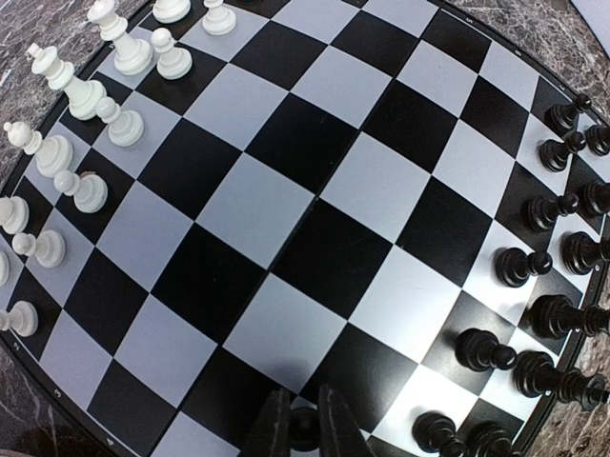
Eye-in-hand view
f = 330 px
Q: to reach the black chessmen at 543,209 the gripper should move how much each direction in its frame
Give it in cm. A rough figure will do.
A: 10 to the right, 5 up and 4 forward
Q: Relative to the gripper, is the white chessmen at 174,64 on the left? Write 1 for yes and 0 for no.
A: 1
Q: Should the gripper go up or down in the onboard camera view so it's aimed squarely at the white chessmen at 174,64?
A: up
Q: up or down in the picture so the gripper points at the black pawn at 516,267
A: up
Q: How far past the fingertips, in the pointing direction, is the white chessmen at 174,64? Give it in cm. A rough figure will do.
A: 7
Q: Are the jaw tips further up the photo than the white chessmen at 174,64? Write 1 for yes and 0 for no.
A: 0
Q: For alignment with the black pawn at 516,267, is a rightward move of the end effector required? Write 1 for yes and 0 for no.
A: 1
